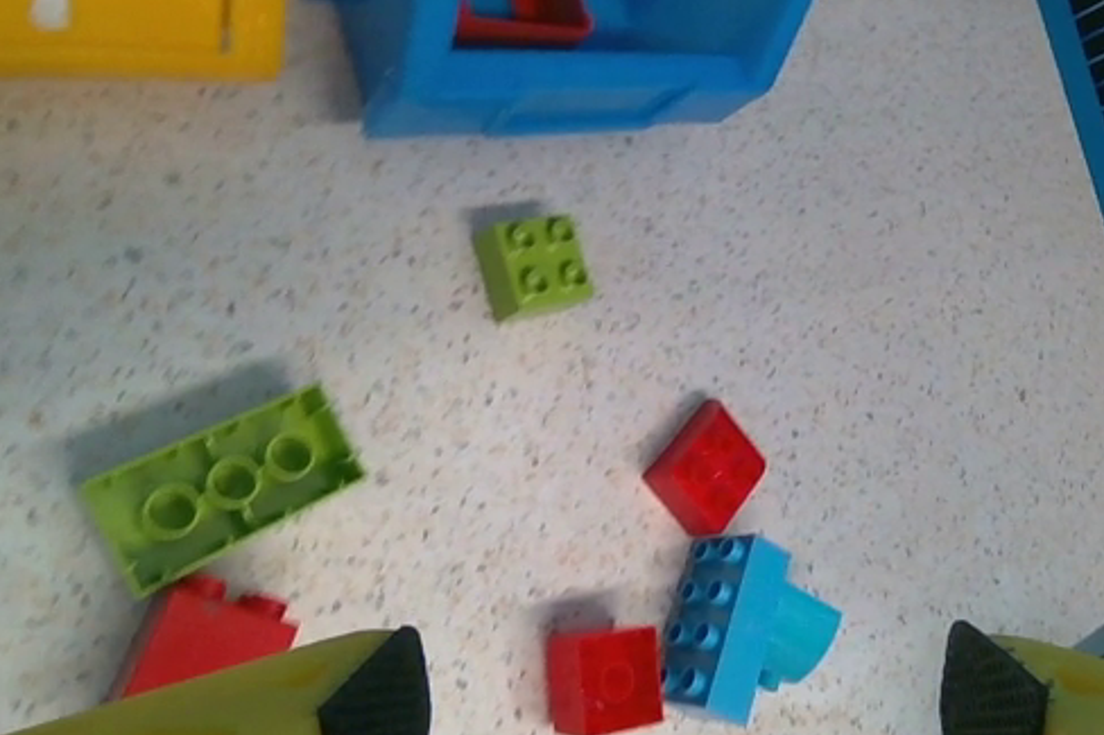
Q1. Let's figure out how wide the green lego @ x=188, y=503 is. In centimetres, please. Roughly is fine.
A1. Roughly 3 centimetres.

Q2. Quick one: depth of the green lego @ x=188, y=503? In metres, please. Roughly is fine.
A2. 0.23 metres from the camera.

